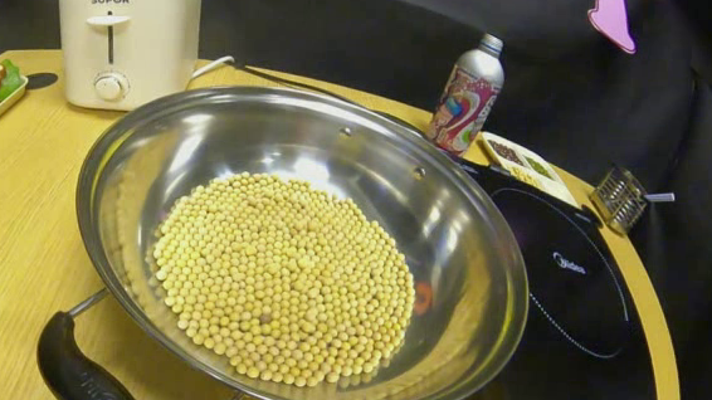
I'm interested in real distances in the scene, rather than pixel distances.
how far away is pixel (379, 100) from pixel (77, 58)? Approx. 0.419 m
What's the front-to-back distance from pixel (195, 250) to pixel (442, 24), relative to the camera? Approx. 0.467 m
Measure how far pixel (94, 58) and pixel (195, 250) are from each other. Approx. 0.236 m
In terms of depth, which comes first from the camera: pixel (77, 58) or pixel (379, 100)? Pixel (77, 58)
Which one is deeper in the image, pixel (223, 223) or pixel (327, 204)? Pixel (327, 204)
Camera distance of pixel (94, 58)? Approx. 0.291 m
